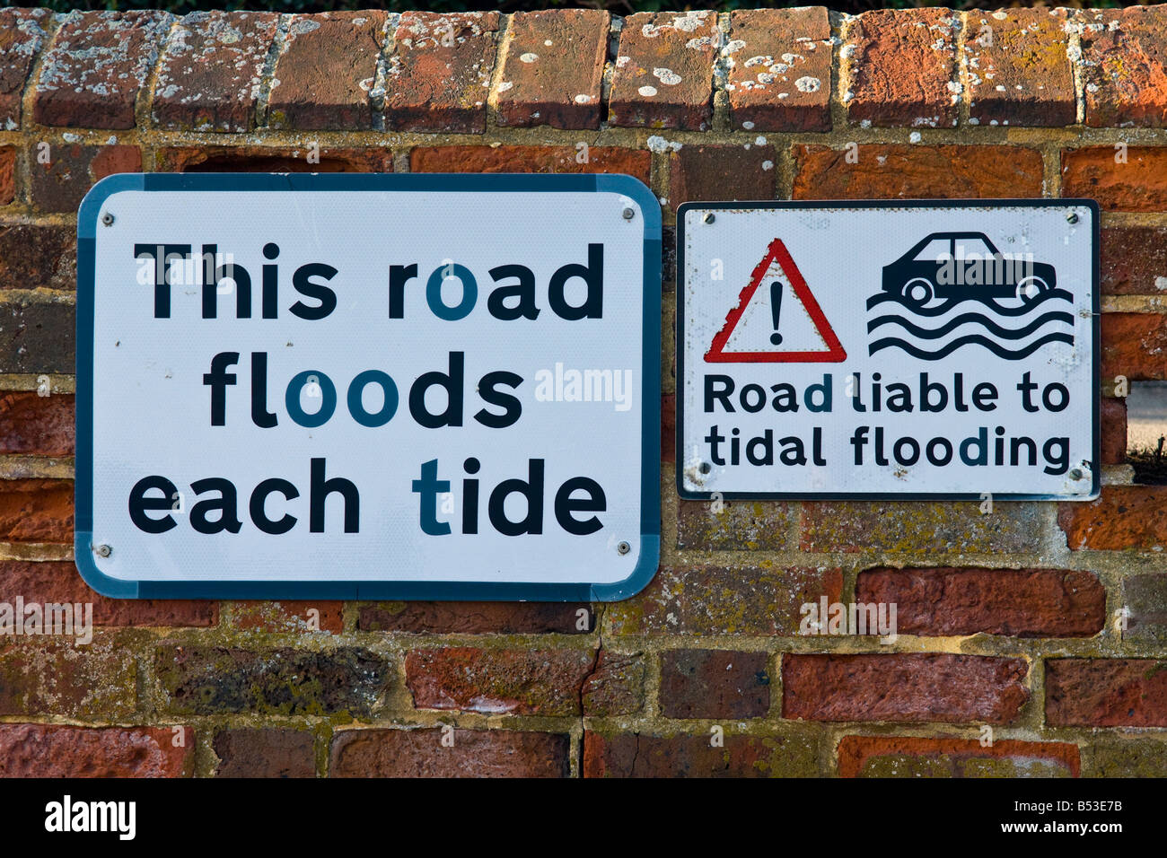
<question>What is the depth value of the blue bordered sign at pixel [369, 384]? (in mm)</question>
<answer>About 1035 millimeters from the camera.</answer>
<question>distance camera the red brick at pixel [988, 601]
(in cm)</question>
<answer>Somewhere near 102.2 centimeters.</answer>
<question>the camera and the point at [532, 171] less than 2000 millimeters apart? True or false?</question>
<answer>true</answer>
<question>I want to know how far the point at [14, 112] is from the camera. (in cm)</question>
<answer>The depth is 103.9 centimeters.</answer>
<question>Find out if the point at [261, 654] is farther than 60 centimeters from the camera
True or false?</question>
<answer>true</answer>
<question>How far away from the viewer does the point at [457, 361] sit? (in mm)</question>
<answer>Its depth is about 1036 millimeters.</answer>
